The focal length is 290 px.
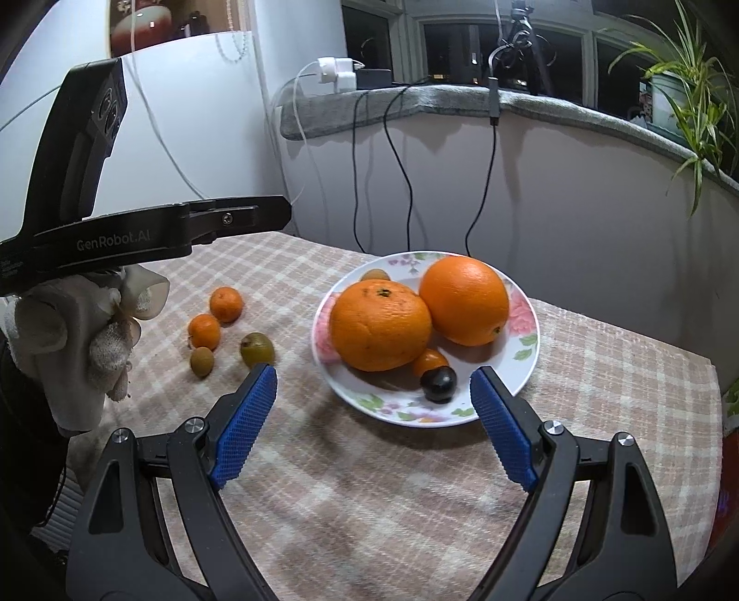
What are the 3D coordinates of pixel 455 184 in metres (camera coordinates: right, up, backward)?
(0.131, 0.167, -0.408)

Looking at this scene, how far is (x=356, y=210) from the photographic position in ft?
1.80

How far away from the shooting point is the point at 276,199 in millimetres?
134

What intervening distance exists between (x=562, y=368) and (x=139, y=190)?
0.60m

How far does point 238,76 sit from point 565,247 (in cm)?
66.6

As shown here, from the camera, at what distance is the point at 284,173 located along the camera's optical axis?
1.919ft

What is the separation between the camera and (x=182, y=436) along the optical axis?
0.06m

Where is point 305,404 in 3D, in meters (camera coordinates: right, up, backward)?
(-0.051, -0.087, -0.203)

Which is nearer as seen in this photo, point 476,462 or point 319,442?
point 476,462

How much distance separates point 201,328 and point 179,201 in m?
0.32

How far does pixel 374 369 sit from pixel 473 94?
1.199 feet

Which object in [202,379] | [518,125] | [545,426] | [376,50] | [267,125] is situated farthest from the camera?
[376,50]

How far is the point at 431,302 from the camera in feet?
0.67

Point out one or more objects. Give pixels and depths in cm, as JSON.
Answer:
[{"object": "floral plate", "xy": [524, 370], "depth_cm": 16.8}, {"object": "dark round fruit", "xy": [438, 384], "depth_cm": 16.9}, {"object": "longan", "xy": [202, 361], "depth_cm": 22.1}, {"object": "green kiwi", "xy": [257, 349], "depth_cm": 21.8}, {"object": "checked tablecloth", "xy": [370, 499], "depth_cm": 14.3}]

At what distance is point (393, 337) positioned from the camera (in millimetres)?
172

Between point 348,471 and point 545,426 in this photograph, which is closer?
point 545,426

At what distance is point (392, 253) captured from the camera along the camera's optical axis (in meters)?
0.57

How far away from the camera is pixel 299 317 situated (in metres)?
0.28
